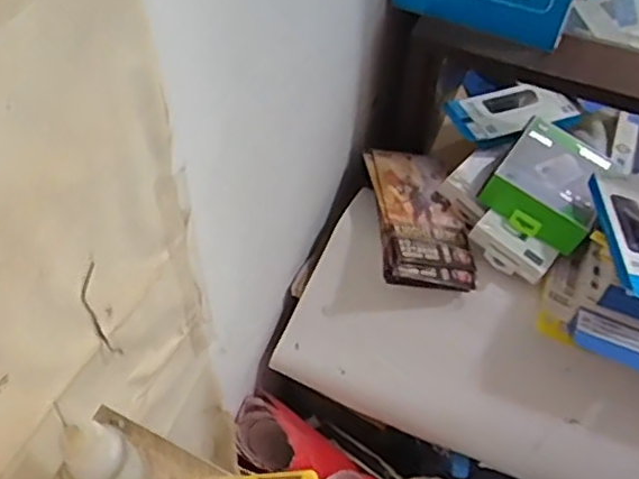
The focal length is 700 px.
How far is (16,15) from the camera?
1.115 ft

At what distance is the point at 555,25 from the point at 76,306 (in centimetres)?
64.7

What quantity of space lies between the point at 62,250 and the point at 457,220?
2.088 ft

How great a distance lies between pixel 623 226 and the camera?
0.860m

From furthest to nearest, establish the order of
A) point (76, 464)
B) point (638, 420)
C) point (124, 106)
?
point (638, 420) > point (124, 106) > point (76, 464)

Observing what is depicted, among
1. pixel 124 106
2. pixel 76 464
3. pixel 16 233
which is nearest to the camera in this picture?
pixel 76 464

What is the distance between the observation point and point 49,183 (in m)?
0.411

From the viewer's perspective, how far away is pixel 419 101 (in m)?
0.966

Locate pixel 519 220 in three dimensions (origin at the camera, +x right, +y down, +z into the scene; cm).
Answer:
(25.9, -2.6, 92.6)

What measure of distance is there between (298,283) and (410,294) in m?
0.156

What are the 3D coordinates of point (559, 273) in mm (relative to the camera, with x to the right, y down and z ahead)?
(313, 43, 936)

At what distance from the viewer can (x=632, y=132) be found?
3.623ft

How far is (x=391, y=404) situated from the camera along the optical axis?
95.8 centimetres

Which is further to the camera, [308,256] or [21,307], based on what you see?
[308,256]

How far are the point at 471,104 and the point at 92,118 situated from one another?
29.55 inches

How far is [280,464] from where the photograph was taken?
99.0 centimetres

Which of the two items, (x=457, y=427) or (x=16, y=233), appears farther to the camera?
(x=457, y=427)

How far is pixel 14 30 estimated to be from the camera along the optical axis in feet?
1.123

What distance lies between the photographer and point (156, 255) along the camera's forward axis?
0.571 metres

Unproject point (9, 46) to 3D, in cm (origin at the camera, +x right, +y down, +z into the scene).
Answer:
(-15.8, -9.8, 34.3)

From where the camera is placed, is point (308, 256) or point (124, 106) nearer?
point (124, 106)

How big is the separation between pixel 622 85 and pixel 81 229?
2.171 ft

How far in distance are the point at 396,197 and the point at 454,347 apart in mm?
212
